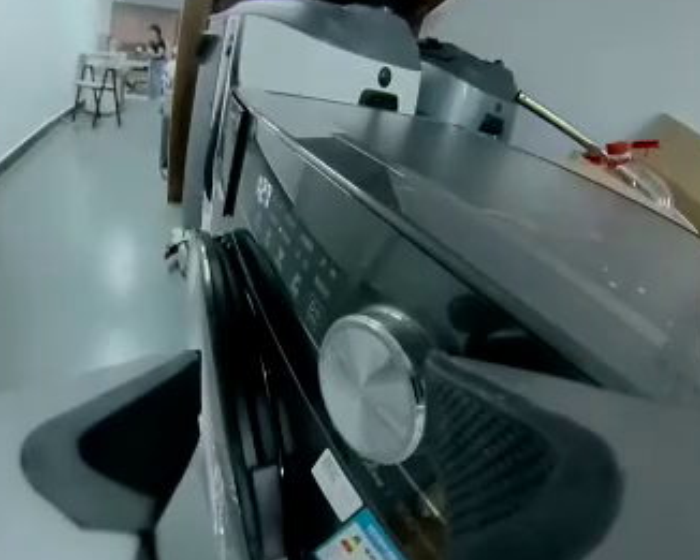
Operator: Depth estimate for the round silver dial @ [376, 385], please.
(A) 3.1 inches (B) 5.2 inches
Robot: B
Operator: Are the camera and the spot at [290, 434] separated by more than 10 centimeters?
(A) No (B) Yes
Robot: B
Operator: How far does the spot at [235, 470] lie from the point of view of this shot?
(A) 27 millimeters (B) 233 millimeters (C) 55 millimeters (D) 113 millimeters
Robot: B
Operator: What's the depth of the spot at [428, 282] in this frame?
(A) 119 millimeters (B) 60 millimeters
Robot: A
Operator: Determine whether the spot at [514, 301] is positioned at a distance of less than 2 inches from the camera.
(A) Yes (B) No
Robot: B
